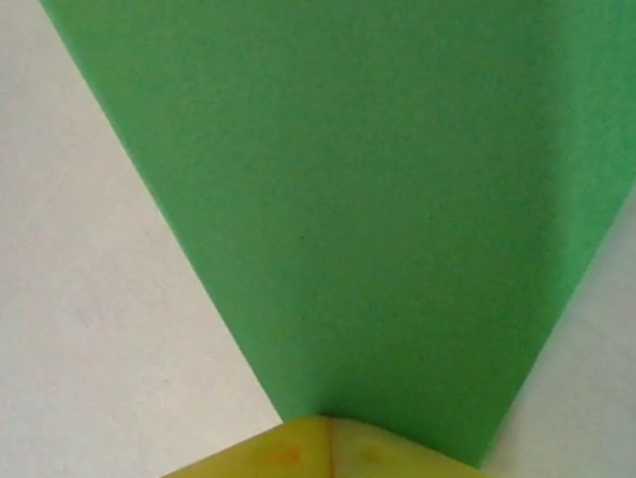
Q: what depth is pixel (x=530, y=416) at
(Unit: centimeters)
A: Looks like 7.5 centimeters.
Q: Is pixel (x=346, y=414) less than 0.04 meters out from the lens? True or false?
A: False
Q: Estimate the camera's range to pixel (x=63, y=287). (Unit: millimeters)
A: The camera is 123 millimeters from pixel (x=63, y=287).
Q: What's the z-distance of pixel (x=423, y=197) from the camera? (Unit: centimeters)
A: Approximately 7.2 centimeters.
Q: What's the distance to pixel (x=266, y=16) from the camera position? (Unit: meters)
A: Maybe 0.073 meters.
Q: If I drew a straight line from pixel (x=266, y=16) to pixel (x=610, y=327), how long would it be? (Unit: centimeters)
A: I'd say 4.8 centimeters.
